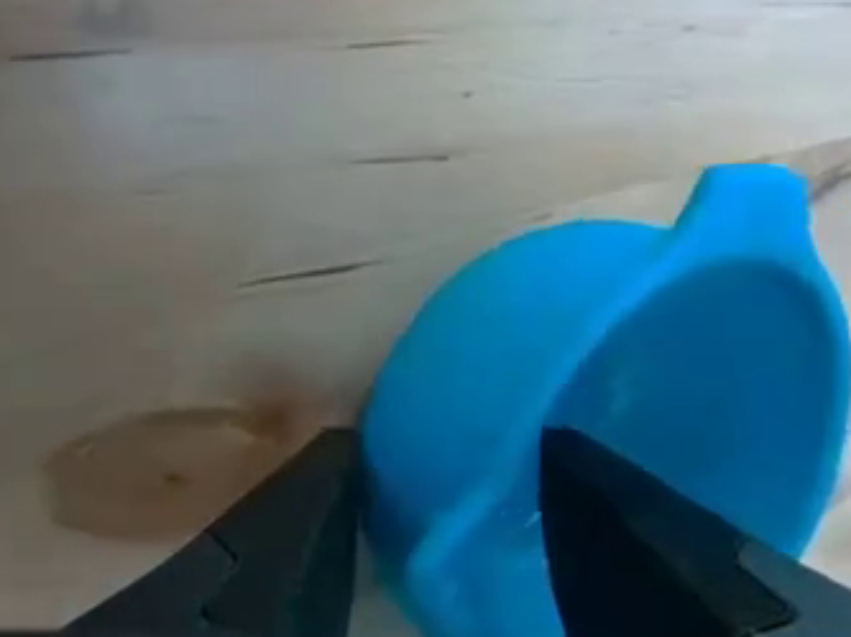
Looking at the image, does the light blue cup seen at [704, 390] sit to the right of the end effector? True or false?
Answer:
true
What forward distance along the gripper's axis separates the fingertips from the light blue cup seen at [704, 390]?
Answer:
1.1 cm
